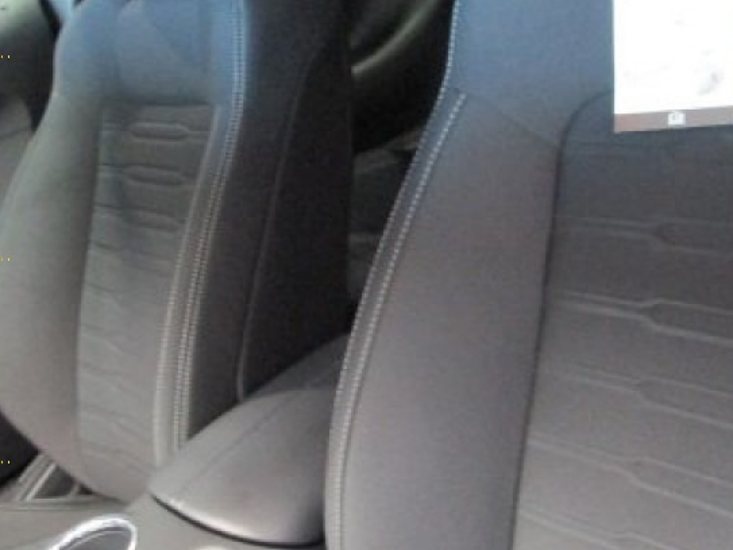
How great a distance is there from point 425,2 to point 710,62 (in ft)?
3.90

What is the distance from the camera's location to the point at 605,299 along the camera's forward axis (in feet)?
2.12

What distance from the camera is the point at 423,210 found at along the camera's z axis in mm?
690

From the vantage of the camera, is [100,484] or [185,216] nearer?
[185,216]

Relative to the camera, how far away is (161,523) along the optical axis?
80cm

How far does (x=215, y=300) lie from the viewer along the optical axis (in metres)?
0.96

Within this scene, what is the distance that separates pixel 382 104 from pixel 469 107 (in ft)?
3.39

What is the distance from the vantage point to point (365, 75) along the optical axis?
166 cm

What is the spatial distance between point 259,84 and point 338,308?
12.6 inches

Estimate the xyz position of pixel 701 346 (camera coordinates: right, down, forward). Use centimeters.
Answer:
(25, 5, 59)

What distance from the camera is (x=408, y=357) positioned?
2.22 ft

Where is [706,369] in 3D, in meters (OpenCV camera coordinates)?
(0.25, 0.07, 0.59)

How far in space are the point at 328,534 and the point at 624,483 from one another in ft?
0.82

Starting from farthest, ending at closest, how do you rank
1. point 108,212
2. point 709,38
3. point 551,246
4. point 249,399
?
point 108,212, point 249,399, point 551,246, point 709,38

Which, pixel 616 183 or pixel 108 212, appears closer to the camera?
pixel 616 183

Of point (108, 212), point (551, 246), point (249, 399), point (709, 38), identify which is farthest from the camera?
point (108, 212)

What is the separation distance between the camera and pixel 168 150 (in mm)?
1083

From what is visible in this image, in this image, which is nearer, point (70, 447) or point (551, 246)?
point (551, 246)

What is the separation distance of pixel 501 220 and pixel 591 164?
85 millimetres

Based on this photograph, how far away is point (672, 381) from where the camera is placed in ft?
1.99

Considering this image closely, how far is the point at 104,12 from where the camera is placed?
1196 mm

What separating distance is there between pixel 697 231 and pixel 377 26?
122 centimetres

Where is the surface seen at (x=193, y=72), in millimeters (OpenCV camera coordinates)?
(-214, -252, 1056)
